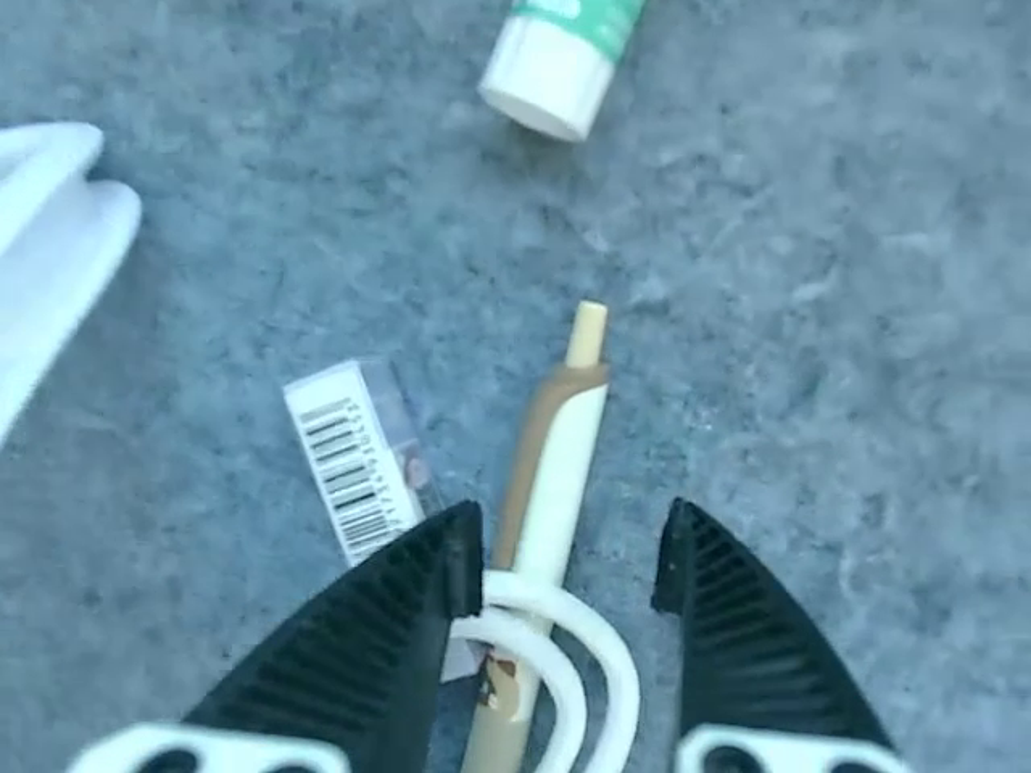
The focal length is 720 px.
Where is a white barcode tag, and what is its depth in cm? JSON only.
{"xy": [356, 450], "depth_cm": 13.1}
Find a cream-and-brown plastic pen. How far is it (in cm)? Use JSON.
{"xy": [546, 467], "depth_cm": 13.0}
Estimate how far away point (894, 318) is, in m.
0.12
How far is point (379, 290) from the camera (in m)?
0.14
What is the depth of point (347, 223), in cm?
14.3
